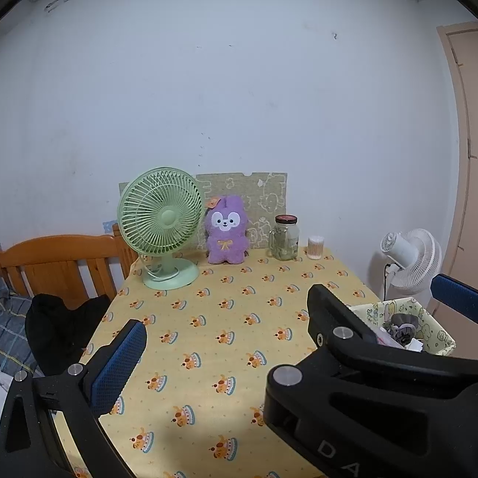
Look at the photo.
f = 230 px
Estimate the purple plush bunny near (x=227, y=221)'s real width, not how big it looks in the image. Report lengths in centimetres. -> 12.5 cm
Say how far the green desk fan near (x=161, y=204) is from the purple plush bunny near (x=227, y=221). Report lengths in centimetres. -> 26.6 cm
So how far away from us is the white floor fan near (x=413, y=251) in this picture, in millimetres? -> 697 mm
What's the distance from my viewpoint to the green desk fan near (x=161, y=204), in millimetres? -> 474 mm
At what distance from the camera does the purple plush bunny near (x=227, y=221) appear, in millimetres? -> 703 mm
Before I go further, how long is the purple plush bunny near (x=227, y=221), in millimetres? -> 216 mm
